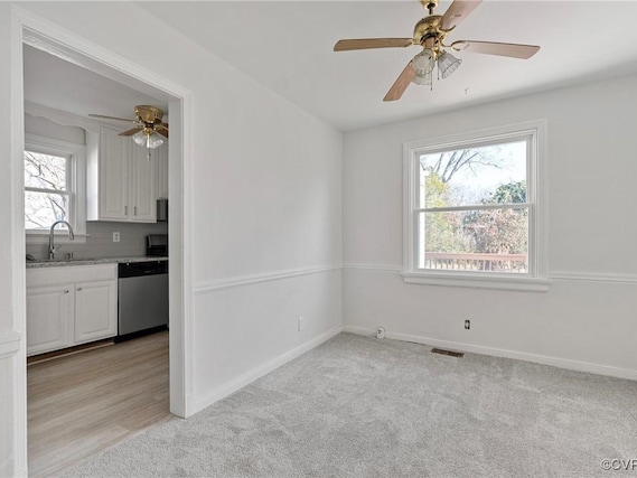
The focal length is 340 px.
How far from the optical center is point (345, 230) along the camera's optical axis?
4.16m

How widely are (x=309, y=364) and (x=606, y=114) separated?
10.6 ft

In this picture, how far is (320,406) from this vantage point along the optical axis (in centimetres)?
232

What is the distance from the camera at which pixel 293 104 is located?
10.7 ft

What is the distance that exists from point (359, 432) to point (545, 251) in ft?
7.56

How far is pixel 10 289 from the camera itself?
140cm

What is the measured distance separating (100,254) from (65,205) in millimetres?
669

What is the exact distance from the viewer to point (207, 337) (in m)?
2.36

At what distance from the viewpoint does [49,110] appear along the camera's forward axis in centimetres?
339

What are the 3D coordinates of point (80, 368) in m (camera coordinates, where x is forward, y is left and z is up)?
(2.98, 2.10, -1.14)

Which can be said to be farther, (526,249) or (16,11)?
(526,249)

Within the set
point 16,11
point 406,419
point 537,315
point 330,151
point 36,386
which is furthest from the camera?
point 330,151

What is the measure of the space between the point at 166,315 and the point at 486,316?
3631mm

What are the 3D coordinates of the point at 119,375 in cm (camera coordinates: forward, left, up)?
(284, 167, -114)

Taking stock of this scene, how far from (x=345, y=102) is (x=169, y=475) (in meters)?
3.08

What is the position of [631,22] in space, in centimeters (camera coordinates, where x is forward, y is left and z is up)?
(209, -188, 129)

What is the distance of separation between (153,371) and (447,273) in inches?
115

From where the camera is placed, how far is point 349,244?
4.14 metres

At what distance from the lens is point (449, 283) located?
3.51m

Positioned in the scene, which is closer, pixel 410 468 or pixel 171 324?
pixel 410 468

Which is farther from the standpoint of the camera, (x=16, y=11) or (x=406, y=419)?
(x=406, y=419)

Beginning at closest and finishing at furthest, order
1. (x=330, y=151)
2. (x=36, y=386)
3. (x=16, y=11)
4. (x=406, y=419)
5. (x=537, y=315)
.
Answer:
1. (x=16, y=11)
2. (x=406, y=419)
3. (x=36, y=386)
4. (x=537, y=315)
5. (x=330, y=151)

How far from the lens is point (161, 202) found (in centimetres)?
461
